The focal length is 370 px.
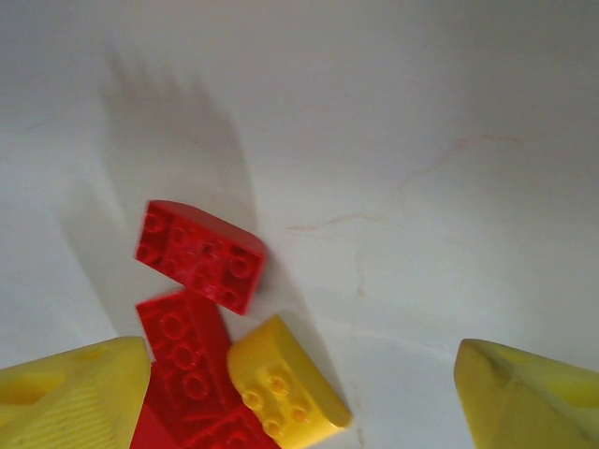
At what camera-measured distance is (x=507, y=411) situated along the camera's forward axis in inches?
2.86

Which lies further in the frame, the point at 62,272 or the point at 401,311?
the point at 62,272

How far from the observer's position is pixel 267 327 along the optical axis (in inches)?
6.98

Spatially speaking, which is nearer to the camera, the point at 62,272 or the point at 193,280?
the point at 193,280

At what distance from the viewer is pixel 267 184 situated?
173 mm

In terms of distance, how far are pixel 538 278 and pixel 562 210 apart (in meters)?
0.028

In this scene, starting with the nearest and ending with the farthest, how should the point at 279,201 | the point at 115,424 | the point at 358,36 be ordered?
the point at 115,424
the point at 358,36
the point at 279,201

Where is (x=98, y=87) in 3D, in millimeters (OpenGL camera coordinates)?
(-105, 73, -193)

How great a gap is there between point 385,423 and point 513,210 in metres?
0.114

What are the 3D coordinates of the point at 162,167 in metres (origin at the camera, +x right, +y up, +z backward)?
(-0.070, 0.029, -0.189)

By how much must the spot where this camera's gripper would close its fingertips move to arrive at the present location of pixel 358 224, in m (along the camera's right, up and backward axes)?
(0.026, 0.033, -0.068)

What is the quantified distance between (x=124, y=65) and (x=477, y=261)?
19.2cm

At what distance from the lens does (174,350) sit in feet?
0.585

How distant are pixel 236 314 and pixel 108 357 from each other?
11.4 cm

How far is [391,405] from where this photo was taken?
0.172 metres

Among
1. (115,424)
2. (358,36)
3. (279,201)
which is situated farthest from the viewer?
(279,201)

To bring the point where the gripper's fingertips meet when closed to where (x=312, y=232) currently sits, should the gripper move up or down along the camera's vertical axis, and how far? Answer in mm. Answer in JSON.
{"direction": "up", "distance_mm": 30}

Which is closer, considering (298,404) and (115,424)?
(115,424)

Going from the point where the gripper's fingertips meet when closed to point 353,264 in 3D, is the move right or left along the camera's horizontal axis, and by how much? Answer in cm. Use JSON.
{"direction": "right", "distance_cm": 2.4}

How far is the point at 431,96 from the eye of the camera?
0.475ft

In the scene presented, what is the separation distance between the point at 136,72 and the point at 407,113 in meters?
0.135

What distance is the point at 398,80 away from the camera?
14.8cm

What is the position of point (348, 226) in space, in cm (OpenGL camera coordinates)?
(2.3, -0.1, -16.4)

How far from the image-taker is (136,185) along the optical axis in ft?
0.643

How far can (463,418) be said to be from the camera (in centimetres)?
16.2

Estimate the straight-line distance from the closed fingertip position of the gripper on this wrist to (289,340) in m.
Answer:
0.085

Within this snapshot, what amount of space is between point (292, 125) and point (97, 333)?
0.174 meters
